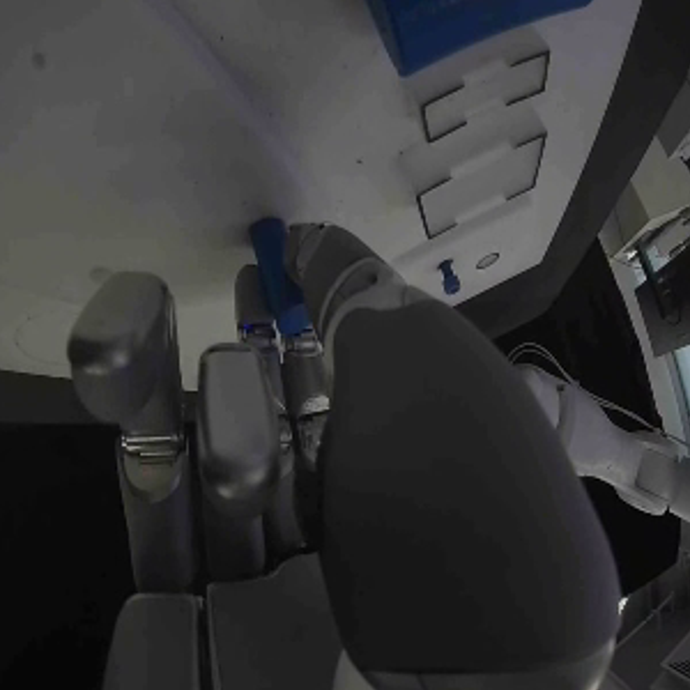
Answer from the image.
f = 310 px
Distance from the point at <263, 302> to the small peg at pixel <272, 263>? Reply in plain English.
~1.3 centimetres
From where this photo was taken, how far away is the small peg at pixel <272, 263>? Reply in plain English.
Estimated at 11.9 centimetres.
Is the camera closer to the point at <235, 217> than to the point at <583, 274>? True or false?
true
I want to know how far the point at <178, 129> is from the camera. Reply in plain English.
Its depth is about 7.6 centimetres.
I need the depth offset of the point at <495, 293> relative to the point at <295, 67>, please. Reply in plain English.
Around 27.8 centimetres, I think.
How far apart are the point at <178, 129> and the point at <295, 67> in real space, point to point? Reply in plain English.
Straight line: 3.9 centimetres.
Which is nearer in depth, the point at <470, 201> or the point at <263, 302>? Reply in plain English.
The point at <263, 302> is in front.
